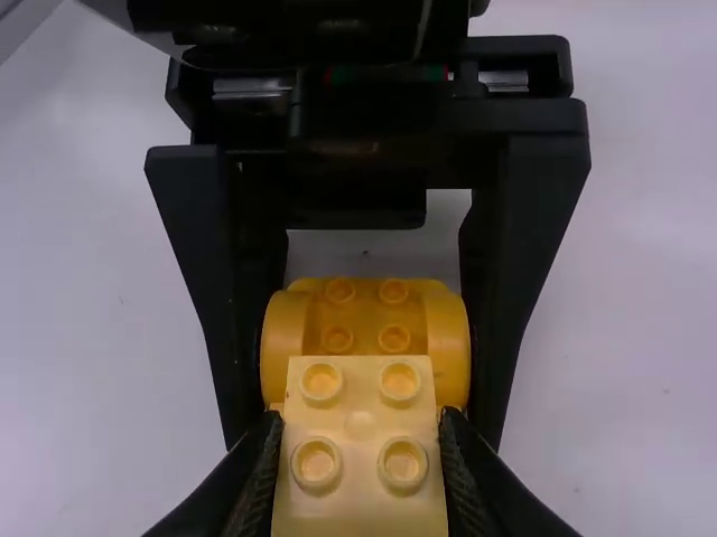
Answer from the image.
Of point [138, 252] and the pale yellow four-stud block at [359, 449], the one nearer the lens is the pale yellow four-stud block at [359, 449].
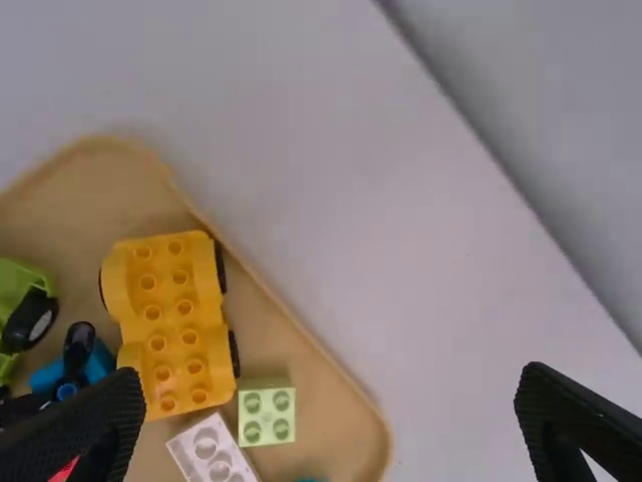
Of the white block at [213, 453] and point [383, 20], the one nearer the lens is the white block at [213, 453].
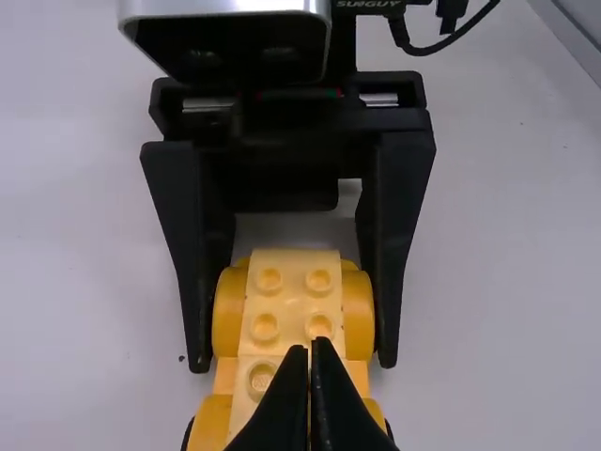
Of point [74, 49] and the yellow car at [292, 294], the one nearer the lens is the yellow car at [292, 294].
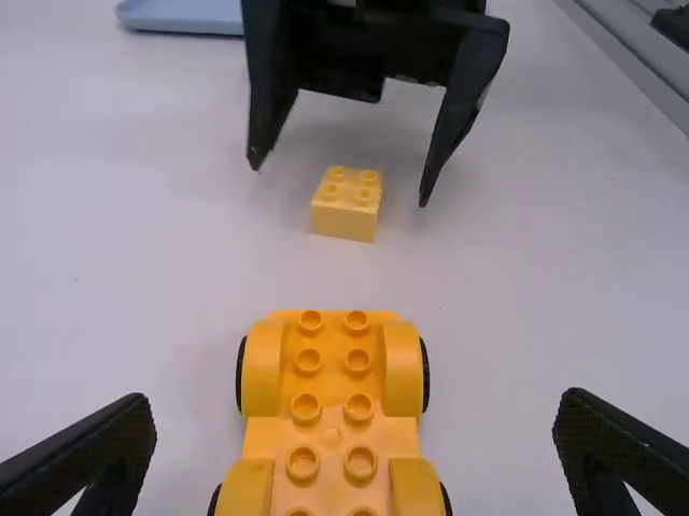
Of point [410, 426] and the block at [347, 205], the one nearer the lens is point [410, 426].
